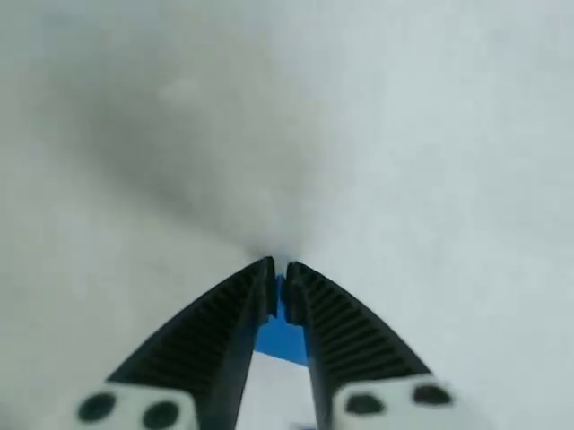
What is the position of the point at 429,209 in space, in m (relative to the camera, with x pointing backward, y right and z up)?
(-0.116, 0.038, 0.002)

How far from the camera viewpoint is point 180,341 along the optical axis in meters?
0.092

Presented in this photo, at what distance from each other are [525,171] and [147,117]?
0.102 m

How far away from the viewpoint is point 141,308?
15.2cm

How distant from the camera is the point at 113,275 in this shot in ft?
0.476

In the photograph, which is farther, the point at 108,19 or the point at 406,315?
the point at 406,315

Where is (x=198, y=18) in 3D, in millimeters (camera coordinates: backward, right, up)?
(-97, -24, 47)

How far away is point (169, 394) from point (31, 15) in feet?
0.320

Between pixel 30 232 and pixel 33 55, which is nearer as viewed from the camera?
pixel 33 55

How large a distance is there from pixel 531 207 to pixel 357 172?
48 mm

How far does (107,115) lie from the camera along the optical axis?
0.371ft

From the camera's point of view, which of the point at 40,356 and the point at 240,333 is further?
the point at 40,356

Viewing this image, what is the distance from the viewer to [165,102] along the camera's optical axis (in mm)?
109

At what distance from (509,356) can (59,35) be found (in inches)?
6.64

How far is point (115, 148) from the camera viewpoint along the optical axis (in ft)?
0.388

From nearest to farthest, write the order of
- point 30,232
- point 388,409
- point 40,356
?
1. point 388,409
2. point 30,232
3. point 40,356

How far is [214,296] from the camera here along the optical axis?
0.107 metres

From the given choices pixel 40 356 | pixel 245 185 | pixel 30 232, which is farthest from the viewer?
pixel 40 356

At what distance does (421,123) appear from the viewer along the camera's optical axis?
4.07 inches

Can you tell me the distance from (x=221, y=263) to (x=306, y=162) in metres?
0.048

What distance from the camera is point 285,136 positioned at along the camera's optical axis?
0.110 meters

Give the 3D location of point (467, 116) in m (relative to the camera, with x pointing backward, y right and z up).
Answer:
(-0.101, 0.042, 0.025)

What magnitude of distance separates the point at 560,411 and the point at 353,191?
0.121 metres
